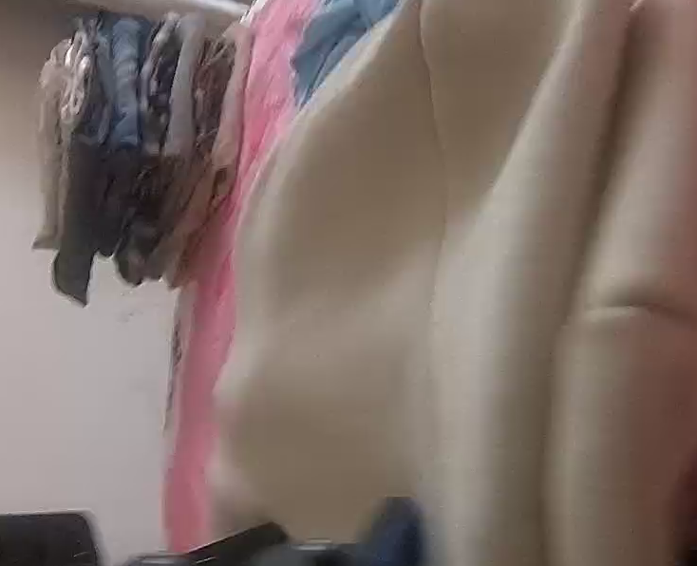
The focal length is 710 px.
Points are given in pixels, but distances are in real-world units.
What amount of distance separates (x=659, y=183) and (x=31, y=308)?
154.7cm

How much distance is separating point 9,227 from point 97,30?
0.919 m

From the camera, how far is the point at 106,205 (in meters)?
0.720

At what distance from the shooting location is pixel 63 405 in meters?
1.399

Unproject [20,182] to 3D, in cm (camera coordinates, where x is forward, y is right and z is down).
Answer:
(156.1, -78.9, -24.5)

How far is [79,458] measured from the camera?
1.367 m

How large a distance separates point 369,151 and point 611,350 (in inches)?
3.64

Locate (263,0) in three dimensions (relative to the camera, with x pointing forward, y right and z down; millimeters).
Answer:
(816, -115, -339)

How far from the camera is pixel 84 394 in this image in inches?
56.38

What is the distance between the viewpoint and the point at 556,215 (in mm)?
109

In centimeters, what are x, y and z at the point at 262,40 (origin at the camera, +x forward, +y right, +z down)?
(76.0, -10.4, -26.7)

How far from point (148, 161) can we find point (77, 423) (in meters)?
0.903

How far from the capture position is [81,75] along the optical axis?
0.678 metres

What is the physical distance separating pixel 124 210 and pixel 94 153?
0.084m

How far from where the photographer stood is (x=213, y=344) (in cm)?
60.1

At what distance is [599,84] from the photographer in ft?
0.376

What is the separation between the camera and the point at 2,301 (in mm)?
1426

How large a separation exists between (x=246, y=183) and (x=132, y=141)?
0.431ft
